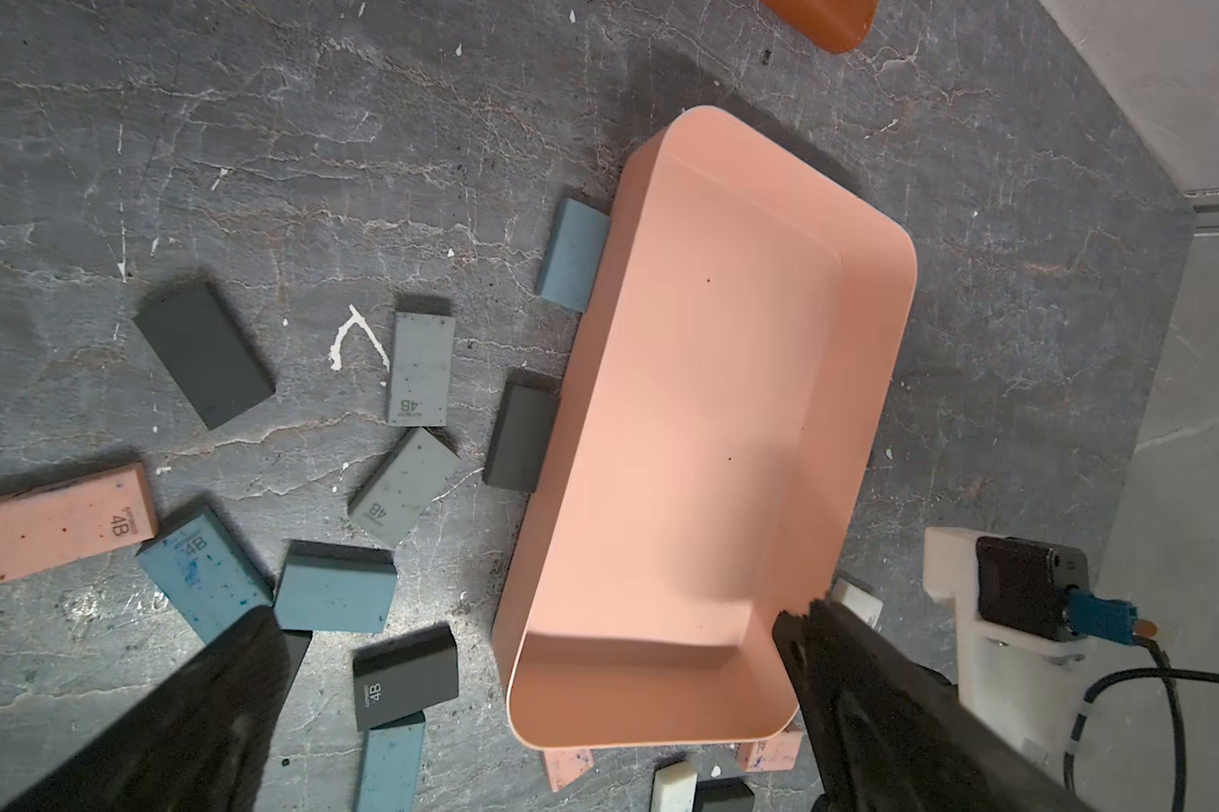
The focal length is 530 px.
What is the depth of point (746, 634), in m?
0.322
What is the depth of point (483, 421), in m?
0.242
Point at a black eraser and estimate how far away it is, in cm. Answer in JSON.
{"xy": [408, 669], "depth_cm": 22.8}
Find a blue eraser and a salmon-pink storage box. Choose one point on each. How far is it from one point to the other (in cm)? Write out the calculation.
Blue eraser: pixel (192, 560), depth ≈ 19.1 cm
Salmon-pink storage box: pixel (747, 315), depth ≈ 29.5 cm
Gap in the image plane ≈ 25.3 cm
Depth gap = 29.5 - 19.1 = 10.4 cm
Distance = √(gap in the image plane² + depth gap²) = √(25.3² + 10.4²) = 27.4 cm
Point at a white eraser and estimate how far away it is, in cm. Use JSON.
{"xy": [672, 798], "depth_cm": 30.0}
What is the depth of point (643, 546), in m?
0.284
